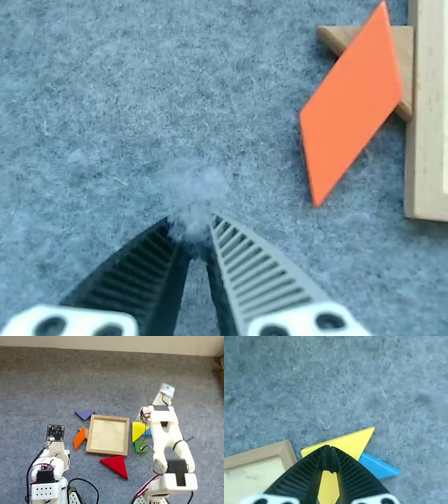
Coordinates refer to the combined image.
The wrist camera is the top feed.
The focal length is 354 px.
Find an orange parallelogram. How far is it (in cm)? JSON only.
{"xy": [352, 102], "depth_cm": 11.5}
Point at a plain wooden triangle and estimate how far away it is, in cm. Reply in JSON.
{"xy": [340, 37], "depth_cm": 12.6}
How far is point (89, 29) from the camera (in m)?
0.14
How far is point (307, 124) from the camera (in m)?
0.12
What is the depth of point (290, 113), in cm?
13.2
